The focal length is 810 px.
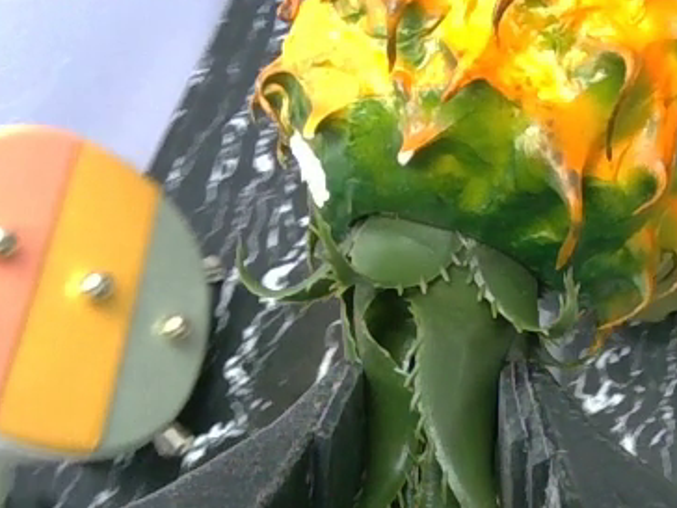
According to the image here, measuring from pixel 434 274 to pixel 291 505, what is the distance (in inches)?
2.32

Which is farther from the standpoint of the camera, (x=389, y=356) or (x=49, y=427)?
(x=49, y=427)

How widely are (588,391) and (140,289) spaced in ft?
1.145

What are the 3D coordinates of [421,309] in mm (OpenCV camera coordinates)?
(14, 9, 134)

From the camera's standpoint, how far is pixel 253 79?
0.862 metres

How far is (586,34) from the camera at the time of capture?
0.119 meters

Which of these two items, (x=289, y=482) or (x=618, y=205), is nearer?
(x=289, y=482)

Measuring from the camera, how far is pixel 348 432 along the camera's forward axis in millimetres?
118

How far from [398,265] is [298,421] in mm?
36

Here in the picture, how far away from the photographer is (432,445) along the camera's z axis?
5.03 inches

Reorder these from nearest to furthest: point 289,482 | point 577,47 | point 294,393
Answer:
point 289,482
point 577,47
point 294,393

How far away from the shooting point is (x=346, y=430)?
4.54 inches

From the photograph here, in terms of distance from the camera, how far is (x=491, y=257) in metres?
0.132

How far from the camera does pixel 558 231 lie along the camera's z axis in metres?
0.127

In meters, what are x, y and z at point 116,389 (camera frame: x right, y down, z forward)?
(-0.157, 0.099, 0.614)

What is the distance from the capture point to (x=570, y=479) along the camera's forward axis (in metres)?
0.082

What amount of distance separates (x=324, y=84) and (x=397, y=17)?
1.7 cm

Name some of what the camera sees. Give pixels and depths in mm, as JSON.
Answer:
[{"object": "pineapple", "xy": [536, 13], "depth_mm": 120}]
